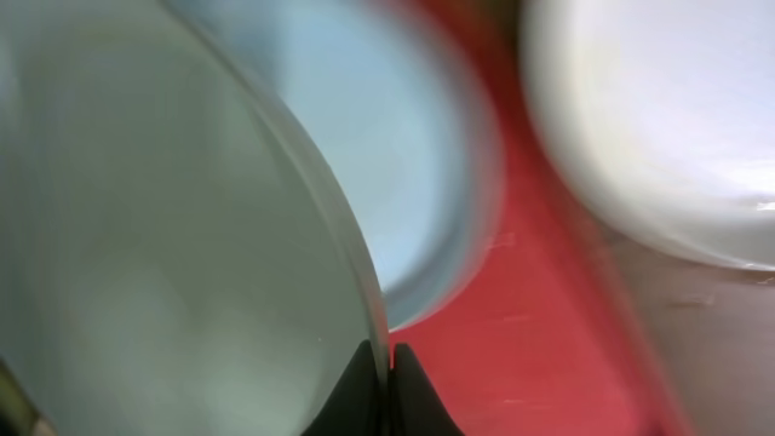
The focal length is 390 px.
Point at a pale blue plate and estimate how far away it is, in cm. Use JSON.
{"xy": [400, 158], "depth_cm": 19.7}
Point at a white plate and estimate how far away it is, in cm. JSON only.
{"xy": [655, 110], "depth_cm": 15.7}
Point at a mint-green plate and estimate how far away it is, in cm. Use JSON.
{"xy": [158, 230], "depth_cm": 11.1}
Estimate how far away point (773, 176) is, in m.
0.15
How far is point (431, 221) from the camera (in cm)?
20.6
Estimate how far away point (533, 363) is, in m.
0.22
